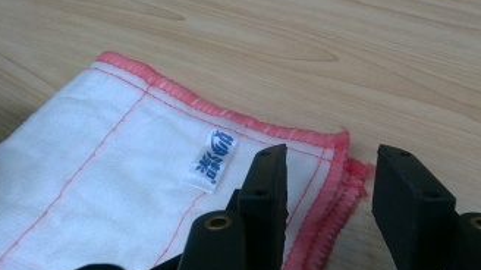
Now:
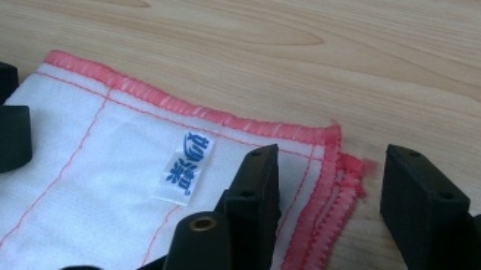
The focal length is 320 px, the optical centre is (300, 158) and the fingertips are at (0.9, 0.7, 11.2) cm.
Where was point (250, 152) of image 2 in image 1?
[260, 152]
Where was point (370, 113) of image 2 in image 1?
[375, 124]
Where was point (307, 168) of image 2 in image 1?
[317, 166]
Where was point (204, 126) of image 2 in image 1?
[229, 126]
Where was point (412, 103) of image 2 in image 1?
[413, 117]
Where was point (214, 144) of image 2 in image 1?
[238, 142]
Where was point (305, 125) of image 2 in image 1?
[318, 131]
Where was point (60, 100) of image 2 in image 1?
[105, 89]
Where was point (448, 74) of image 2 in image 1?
[446, 93]
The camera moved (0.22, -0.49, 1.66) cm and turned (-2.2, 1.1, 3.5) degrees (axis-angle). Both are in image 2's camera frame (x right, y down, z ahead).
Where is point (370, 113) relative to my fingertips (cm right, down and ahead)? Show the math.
Same point in image 1: (375, 124)
Lens distortion: small
With the camera's turn undone = (375, 124) rotated by (2.2, -1.1, -3.5) degrees = (366, 107)
Disparity in y = 107 - 113 = -6 px, too small to triangulate
Estimated depth ≈ 12.8 cm
Right of the camera = (x - centre x) * depth / focal length = (370 - 300) * 12.8 / 320 = 2.8 cm
Down from the camera = (y - centre y) * depth / focal length = (113 - 158) * 12.8 / 320 = -1.8 cm
Offset = (right, down, depth) - fingertips = (2.8, -1.8, 12.8) - (0.9, 0.7, 11.2) = (1.9, -2.5, 1.6) cm
Would closing now pinch that exact spot? no
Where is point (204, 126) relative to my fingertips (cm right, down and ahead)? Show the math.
Same point in image 1: (229, 126)
Lens distortion: small
With the camera's turn undone = (229, 126) rotated by (2.2, -1.1, -3.5) degrees = (220, 118)
Disparity in x = 220 - 204 = 16 px
Pixels from centre = 220 - 300 = -80 px
Depth = (focal length * move right - pixels from centre * move ahead) / disparity = (320 * 0.22 - (-80) * 1.66) / 16 = (70.4 - (-132.8)) / 16 = 203.2 / 16 = 12.7 cm
Right of the camera = (x - centre x) * depth / focal length = (204 - 300) * 12.7 / 320 = -3.8 cm
Down from the camera = (y - centre y) * depth / focal length = (126 - 158) * 12.7 / 320 = -1.3 cm
Offset = (right, down, depth) - fingertips = (-3.8, -1.3, 12.7) - (0.9, 0.7, 11.2) = (-4.7, -2.0, 1.5) cm
Would closing now pinch that exact spot? no
